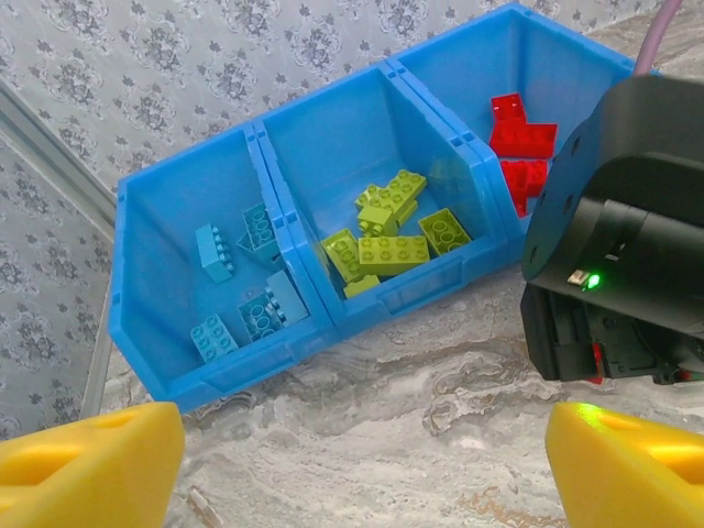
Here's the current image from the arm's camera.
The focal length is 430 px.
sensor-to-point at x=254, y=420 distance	0.36 m
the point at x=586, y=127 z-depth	0.14 m
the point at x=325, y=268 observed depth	0.34 m
